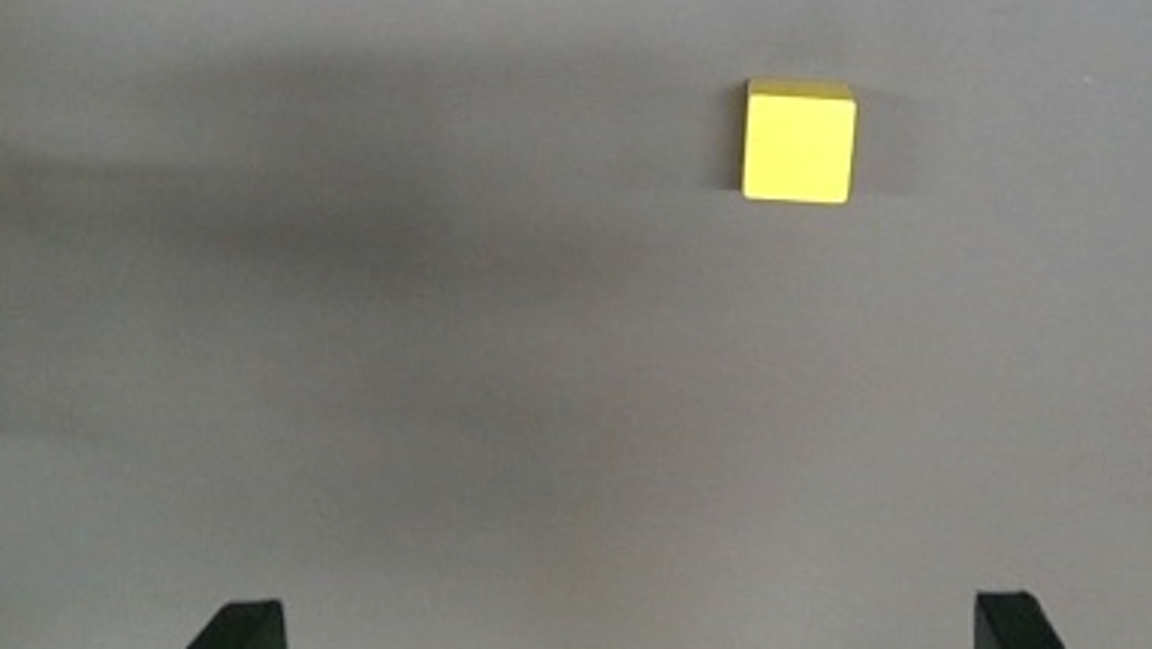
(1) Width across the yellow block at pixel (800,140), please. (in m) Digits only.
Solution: 0.049
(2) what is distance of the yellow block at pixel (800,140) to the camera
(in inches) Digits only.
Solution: 21.2
